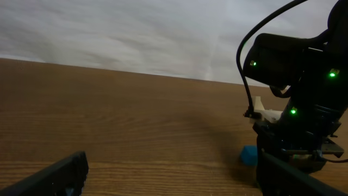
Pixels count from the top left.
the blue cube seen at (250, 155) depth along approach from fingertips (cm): 18.7
